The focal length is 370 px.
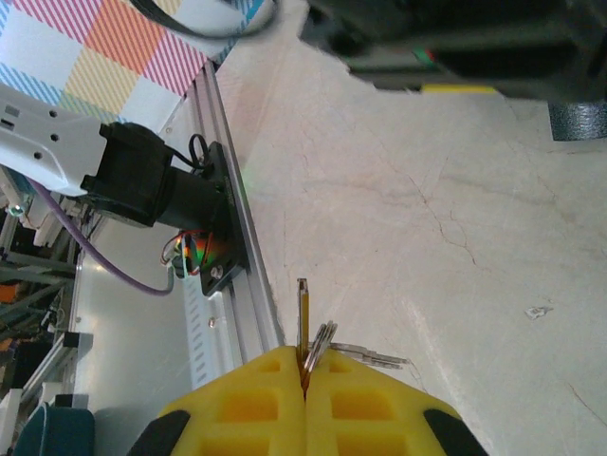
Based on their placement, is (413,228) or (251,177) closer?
(413,228)

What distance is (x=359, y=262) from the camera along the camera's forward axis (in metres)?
0.261

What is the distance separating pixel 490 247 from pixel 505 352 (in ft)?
0.176

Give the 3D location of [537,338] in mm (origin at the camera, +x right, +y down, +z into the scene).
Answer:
(110, 51, 171)

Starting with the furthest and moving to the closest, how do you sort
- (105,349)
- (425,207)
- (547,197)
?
(105,349) → (425,207) → (547,197)

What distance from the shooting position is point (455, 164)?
22.7 cm

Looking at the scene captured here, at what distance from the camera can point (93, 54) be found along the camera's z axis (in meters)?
0.563

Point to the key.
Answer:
(303, 318)

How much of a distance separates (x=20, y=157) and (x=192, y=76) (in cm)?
40.4

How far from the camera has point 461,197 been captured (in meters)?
0.219

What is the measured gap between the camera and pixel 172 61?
0.601 metres

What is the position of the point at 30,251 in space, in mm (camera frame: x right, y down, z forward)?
(-2349, 192, 3232)

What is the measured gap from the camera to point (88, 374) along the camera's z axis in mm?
612

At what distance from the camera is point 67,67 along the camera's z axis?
0.567 m

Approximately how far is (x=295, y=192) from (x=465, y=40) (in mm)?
262

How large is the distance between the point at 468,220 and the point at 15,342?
4037 mm

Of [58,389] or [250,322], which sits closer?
[250,322]

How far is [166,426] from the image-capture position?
0.197 feet
